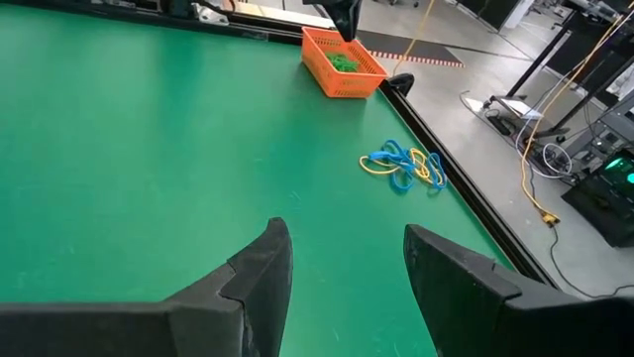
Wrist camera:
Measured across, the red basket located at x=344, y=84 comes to 17 centimetres.
